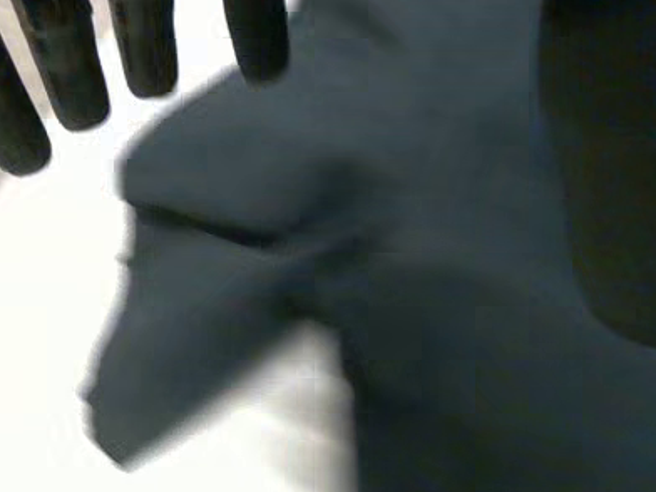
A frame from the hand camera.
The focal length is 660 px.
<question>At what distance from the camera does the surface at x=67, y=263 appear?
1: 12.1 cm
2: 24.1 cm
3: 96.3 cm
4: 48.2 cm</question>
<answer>4</answer>
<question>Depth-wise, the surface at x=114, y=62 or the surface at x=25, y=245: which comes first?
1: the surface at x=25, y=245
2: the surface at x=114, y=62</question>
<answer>1</answer>
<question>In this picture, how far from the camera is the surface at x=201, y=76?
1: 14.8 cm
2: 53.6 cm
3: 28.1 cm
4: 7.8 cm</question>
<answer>2</answer>
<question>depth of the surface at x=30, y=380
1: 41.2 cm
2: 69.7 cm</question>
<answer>1</answer>
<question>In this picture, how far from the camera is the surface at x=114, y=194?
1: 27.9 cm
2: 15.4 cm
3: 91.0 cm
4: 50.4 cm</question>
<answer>4</answer>
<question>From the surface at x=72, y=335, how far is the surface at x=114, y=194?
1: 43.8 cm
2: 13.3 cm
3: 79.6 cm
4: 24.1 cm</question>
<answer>2</answer>
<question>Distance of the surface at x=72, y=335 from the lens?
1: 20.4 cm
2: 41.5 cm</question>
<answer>2</answer>
